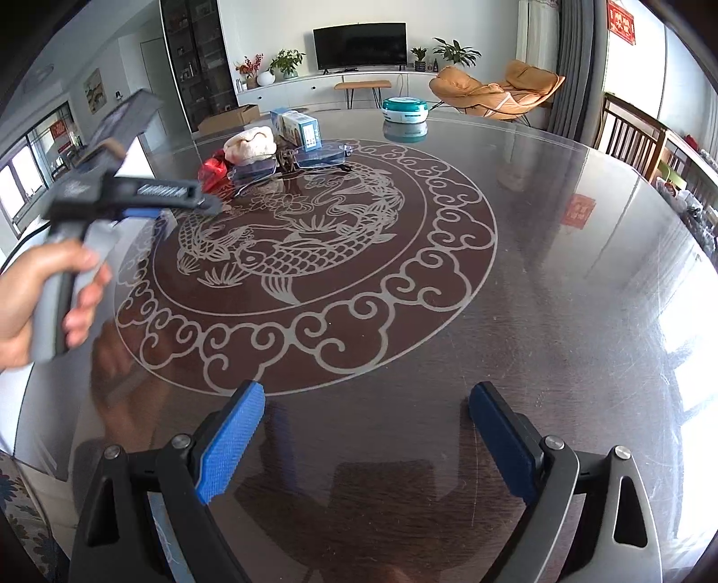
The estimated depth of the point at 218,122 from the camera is 211cm.
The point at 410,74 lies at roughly 185cm from the camera.
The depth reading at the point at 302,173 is 25cm.
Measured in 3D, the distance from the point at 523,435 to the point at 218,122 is 324cm.
